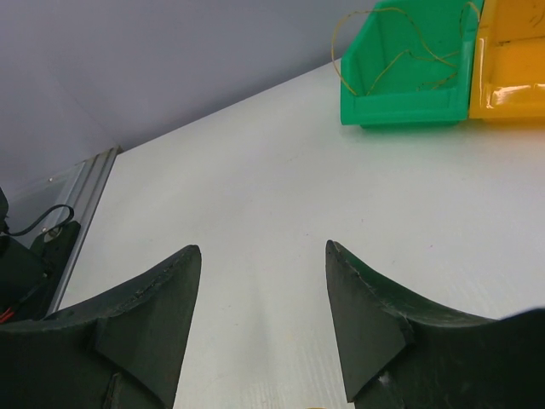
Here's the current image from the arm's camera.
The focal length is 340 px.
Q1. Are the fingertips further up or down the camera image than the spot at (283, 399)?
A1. up

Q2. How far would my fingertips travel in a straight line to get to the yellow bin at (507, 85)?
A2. 0.270m

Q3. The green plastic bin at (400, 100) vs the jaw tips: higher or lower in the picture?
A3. higher

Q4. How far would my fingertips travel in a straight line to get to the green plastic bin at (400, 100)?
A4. 0.250m

